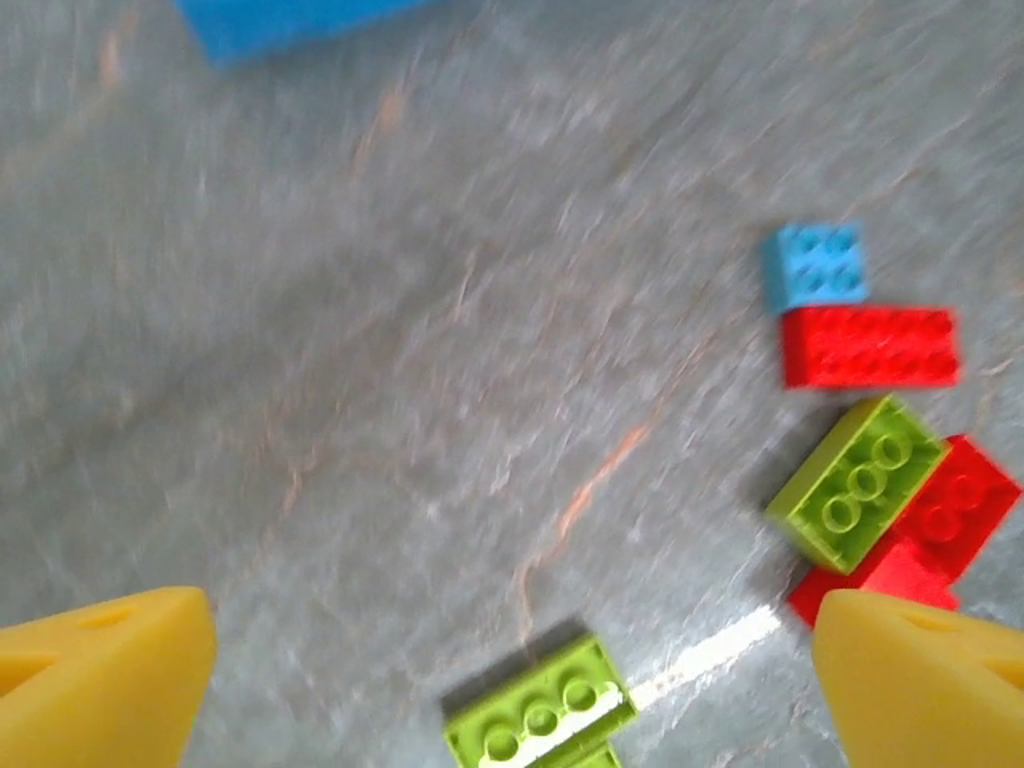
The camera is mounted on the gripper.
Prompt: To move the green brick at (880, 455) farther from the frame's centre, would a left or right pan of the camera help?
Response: Left

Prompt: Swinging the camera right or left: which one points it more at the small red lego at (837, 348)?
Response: Right

